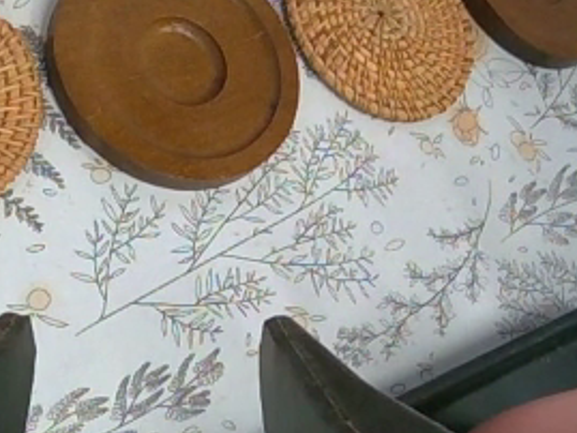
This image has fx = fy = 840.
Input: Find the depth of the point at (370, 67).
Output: 39.7 centimetres.
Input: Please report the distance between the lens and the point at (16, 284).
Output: 28.6 centimetres.
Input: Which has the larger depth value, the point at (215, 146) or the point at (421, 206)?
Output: The point at (421, 206).
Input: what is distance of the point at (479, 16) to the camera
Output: 45.0 centimetres.
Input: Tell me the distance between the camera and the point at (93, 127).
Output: 31.0 centimetres.
